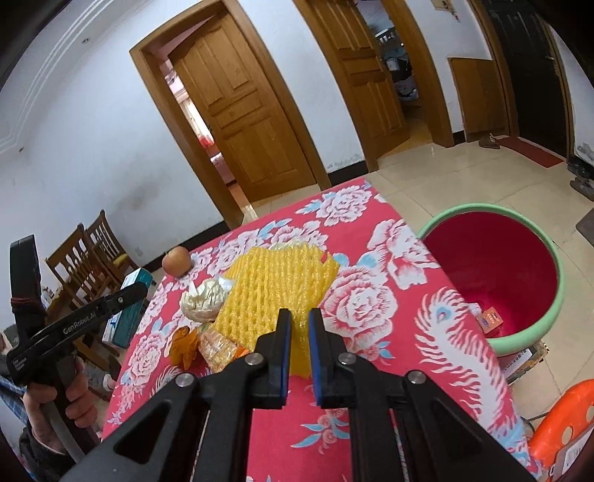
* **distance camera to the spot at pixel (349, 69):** 1.47 m
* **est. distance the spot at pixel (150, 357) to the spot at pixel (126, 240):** 2.31 m
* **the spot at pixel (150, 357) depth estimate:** 0.30 m
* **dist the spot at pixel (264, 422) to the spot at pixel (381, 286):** 0.19 m
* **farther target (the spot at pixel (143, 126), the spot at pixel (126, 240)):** The spot at pixel (126, 240)
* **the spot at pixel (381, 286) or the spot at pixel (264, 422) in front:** The spot at pixel (264, 422)
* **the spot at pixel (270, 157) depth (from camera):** 1.95 m
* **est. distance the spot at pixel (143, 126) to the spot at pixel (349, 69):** 1.84 m
